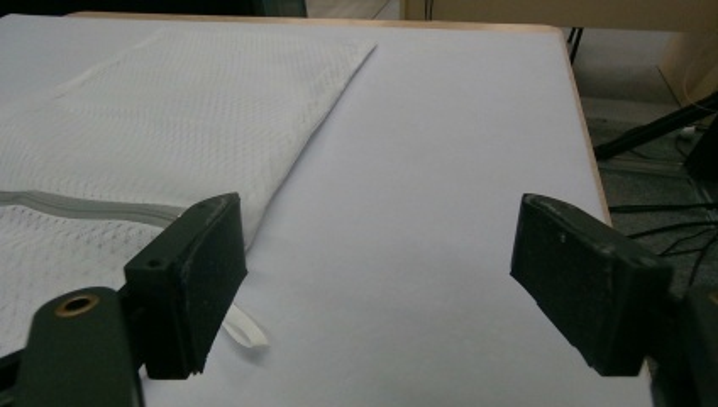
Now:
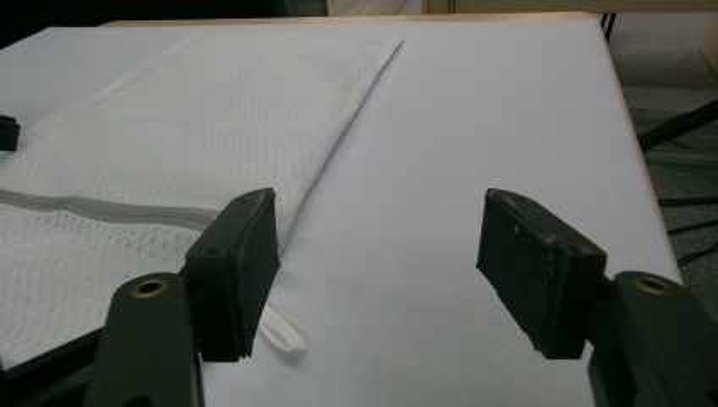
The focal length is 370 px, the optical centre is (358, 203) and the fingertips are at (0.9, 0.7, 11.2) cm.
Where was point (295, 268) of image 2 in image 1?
[261, 266]
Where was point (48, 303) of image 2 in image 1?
[1, 300]
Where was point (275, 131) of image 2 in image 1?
[245, 130]
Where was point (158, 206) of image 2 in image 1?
[121, 202]
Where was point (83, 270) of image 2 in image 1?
[39, 267]
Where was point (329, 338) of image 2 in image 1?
[293, 334]
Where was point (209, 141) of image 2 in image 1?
[177, 138]
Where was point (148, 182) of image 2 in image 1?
[111, 177]
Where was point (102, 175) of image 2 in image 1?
[63, 170]
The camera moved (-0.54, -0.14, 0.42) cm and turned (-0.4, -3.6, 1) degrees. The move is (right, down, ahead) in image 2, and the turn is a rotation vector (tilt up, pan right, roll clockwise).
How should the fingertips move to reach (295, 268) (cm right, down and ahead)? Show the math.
Same point in image 1: (261, 266)
Lens distortion: small
Corrected for the turn = (261, 266) rotated by (0.4, 3.6, -1) degrees = (287, 264)
Shift in x = 287 - 295 = -8 px, too small to triangulate
Estimated depth: about 18.9 cm
Right of the camera = (x - centre x) * depth / focal length = (295 - 358) * 18.9 / 370 = -3.2 cm
Down from the camera = (y - centre y) * depth / focal length = (268 - 203) * 18.9 / 370 = 3.3 cm
Offset = (right, down, depth) - fingertips = (-3.2, 3.3, 18.9) - (0.9, 0.7, 11.2) = (-4.1, 2.6, 7.7) cm
Between the fingers? no
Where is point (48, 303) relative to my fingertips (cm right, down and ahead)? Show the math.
Same point in image 1: (1, 300)
Lens distortion: small
Corrected for the turn = (1, 300) rotated by (0.4, 3.6, -1) degrees = (46, 298)
Shift in y = 298 - 303 = -5 px, too small to triangulate
Estimated depth: about 19.0 cm
Right of the camera: about -16.1 cm
Down from the camera: about 5.2 cm
Offset = (right, down, depth) - fingertips = (-16.1, 5.2, 19.0) - (0.9, 0.7, 11.2) = (-17.0, 4.5, 7.8) cm
Between the fingers? no
